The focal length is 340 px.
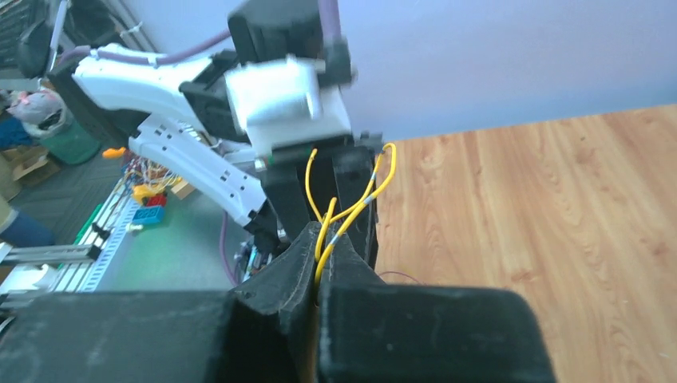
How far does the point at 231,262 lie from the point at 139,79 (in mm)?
393

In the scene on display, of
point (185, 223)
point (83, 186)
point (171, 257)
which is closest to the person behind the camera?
point (171, 257)

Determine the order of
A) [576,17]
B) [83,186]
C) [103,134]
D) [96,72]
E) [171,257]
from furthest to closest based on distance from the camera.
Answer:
[83,186]
[171,257]
[576,17]
[103,134]
[96,72]

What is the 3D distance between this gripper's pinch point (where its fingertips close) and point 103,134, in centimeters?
41.9

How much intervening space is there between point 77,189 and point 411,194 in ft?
8.706

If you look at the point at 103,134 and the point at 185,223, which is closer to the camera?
the point at 103,134

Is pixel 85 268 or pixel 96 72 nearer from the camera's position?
pixel 96 72

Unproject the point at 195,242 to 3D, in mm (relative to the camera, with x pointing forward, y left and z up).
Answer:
(700, 285, -108)

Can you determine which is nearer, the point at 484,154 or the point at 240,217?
the point at 240,217

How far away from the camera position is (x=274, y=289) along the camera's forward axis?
0.251ft

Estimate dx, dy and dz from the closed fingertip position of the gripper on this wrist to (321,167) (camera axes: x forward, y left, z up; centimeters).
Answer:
(6.3, 0.3, 3.1)

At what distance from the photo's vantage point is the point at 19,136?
2558 millimetres

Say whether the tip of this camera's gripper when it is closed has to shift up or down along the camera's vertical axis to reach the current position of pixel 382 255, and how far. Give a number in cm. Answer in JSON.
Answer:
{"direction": "down", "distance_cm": 9.3}

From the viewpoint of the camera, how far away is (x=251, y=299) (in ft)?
0.225

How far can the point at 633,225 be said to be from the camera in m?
0.496

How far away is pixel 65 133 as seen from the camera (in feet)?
8.035

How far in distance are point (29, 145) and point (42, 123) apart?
1.467ft

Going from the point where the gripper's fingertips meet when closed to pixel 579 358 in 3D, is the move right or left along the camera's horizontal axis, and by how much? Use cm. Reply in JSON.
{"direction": "right", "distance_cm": 30.4}

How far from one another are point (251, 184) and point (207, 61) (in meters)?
0.215

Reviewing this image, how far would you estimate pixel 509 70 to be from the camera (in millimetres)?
637

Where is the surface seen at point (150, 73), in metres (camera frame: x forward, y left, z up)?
(0.333, 0.181, 0.113)

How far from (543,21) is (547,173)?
254 mm

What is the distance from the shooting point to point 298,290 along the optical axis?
0.256 ft

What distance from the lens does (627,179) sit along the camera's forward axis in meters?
0.542

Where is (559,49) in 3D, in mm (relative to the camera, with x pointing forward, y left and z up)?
(598, -395, 246)

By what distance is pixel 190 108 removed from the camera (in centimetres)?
31.1

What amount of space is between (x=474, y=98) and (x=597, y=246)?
0.346m
